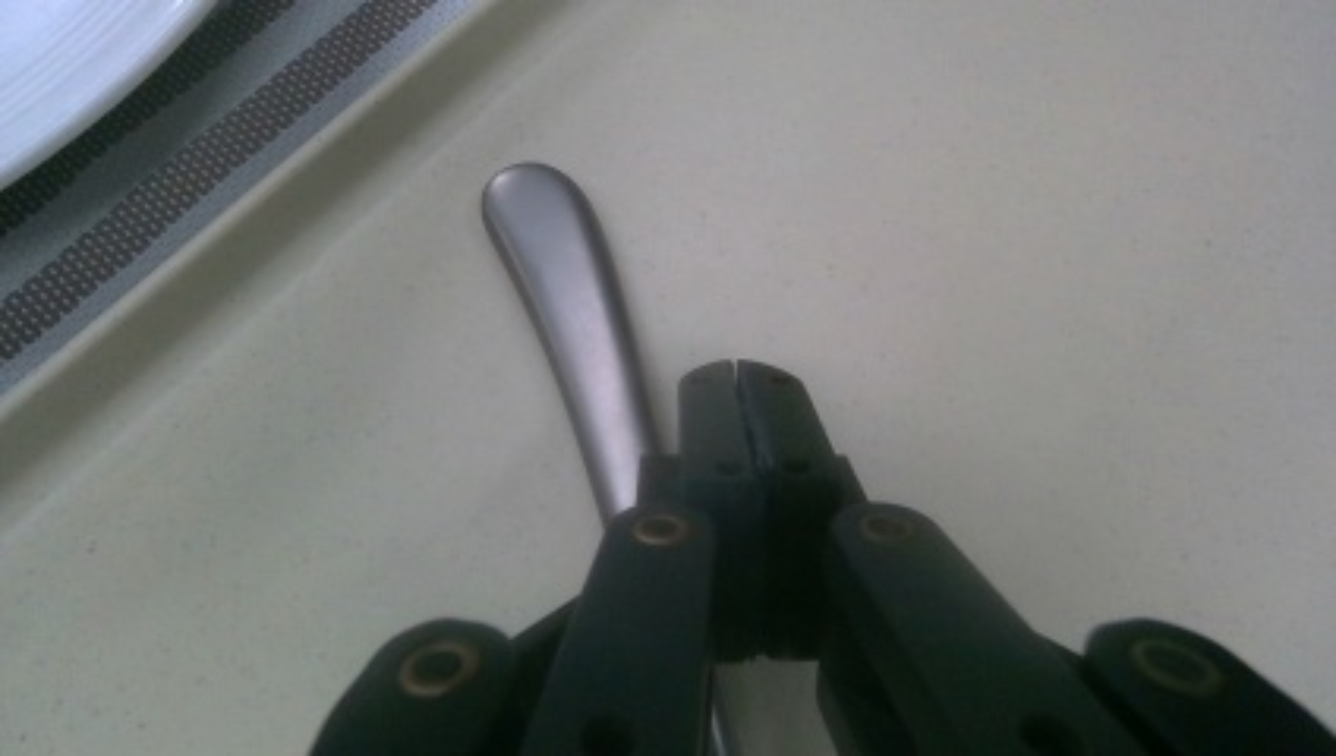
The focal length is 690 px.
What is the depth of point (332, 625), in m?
0.11
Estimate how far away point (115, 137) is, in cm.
13.2
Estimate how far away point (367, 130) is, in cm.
12.0
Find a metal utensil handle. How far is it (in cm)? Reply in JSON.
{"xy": [571, 310], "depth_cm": 11.8}
